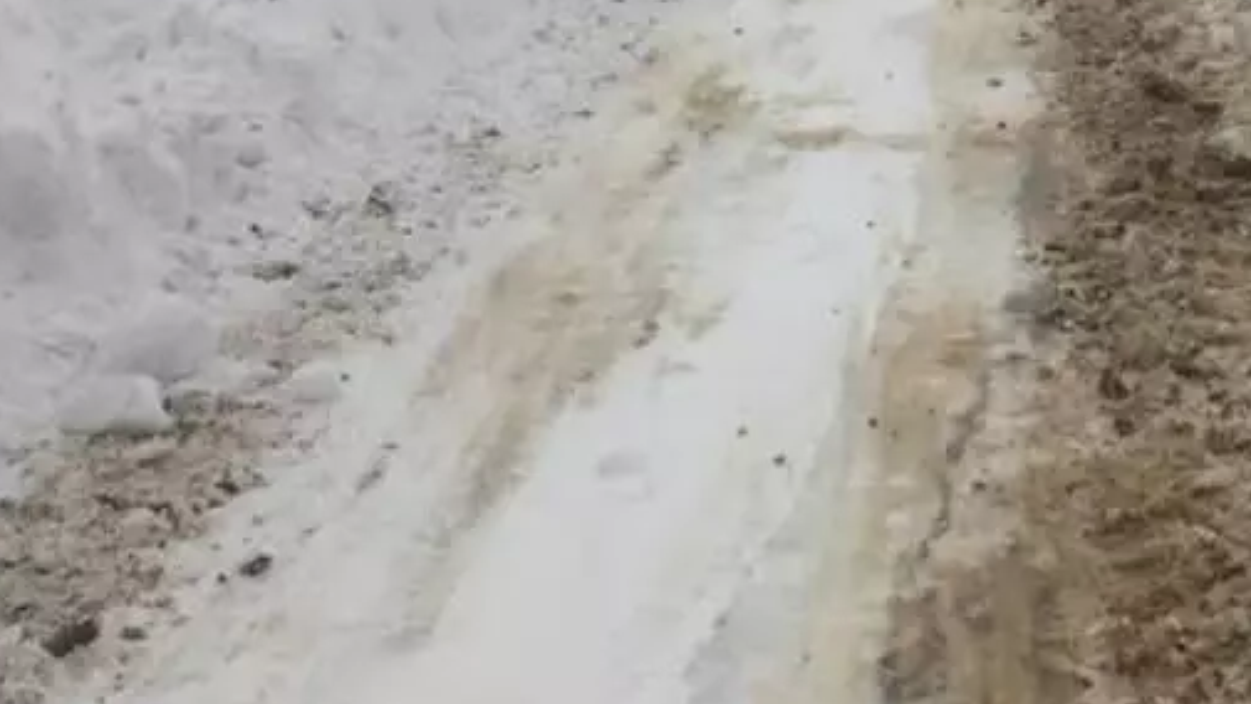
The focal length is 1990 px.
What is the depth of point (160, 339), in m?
5.98
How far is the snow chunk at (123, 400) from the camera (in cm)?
565.6
